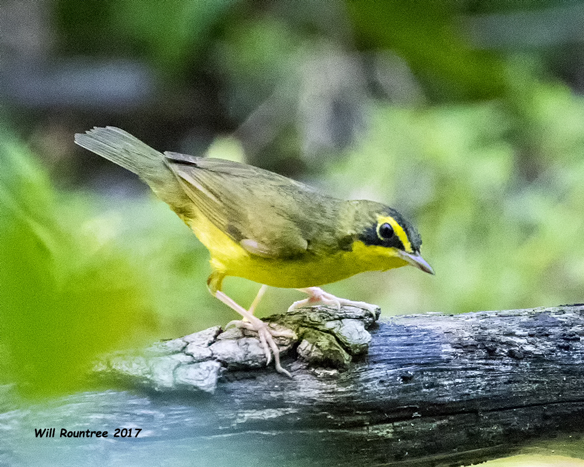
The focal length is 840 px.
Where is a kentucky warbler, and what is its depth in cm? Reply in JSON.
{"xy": [267, 226], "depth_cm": 27.8}
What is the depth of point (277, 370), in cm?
27.0
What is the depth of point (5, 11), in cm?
26.9
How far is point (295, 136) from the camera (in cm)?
33.2
